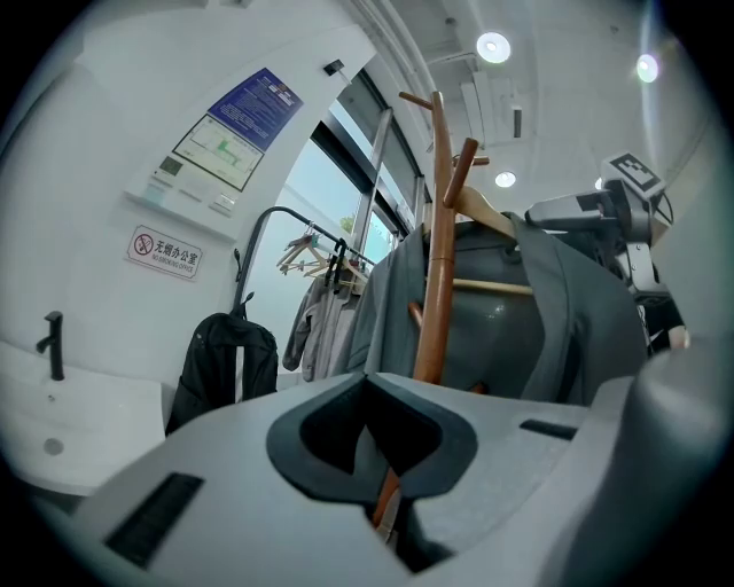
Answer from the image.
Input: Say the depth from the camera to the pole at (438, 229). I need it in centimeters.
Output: The distance between the lens and the pole at (438, 229) is 20.9 cm.
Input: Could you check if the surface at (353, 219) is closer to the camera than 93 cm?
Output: nope
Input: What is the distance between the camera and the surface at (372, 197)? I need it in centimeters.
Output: In this image, the depth of the surface at (372, 197) is roughly 166.7 cm.
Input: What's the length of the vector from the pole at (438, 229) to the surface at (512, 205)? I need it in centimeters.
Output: The real-world distance between the pole at (438, 229) and the surface at (512, 205) is approximately 545.5 cm.
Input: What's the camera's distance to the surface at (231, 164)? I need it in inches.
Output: The surface at (231, 164) appears at a camera distance of 17.5 in.
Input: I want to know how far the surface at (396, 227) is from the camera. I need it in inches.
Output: The estimated depth of the surface at (396, 227) from the camera is 88.8 in.
